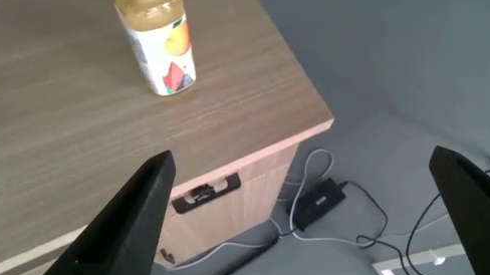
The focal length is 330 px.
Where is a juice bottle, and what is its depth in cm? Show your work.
Pixel: (159, 42)
Edges: (133, 48), (190, 36)
Size in pixels = √((190 − 133)² + (48 − 36)²) = 58 px
Physical size ≈ 6.1 cm
Distance from the camera = focal length × physical size ÷ size in pixels = 330 × 6.1 ÷ 58 = 34.7 cm
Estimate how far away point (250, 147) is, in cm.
42.0
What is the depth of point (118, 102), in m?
0.422
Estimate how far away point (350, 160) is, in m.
1.292
